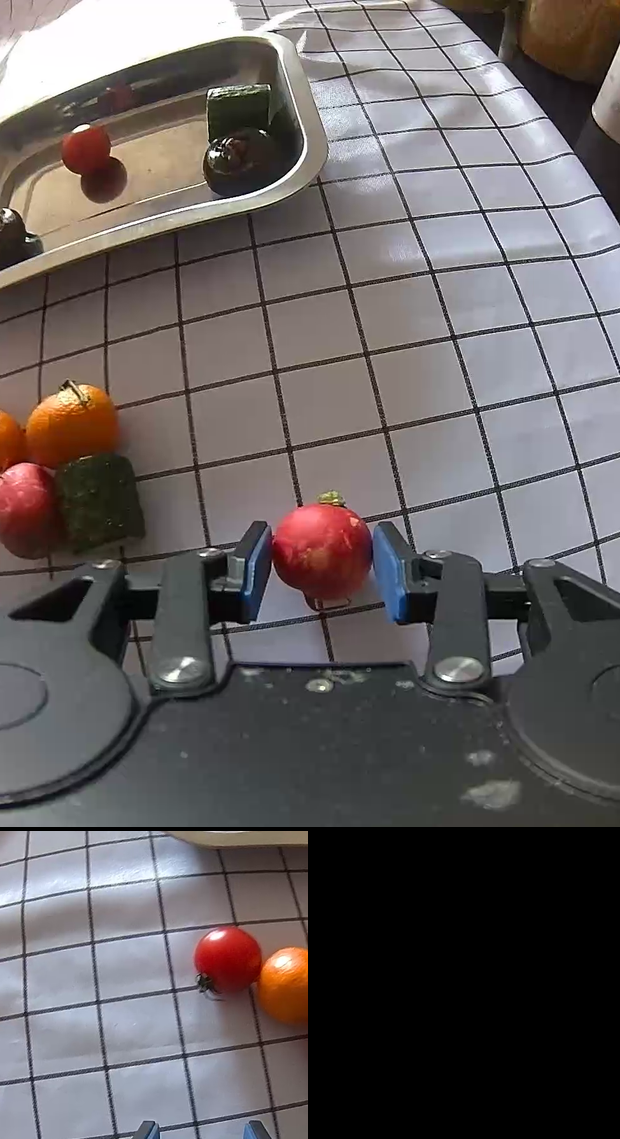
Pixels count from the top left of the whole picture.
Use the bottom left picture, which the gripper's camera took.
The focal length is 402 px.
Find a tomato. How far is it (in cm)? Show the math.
Position in the image: (228, 959)
Edges: (193, 962), (261, 957)
Size in the image = √((261 - 193)² + (962 - 957)²) = 68 px
Physical size ≈ 3.4 cm
Depth = focal length × physical size / size in the image = 402 × 3.4 / 68 = 20.1 cm
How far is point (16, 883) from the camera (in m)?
0.22
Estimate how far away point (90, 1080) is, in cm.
20.1
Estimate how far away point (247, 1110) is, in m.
0.21
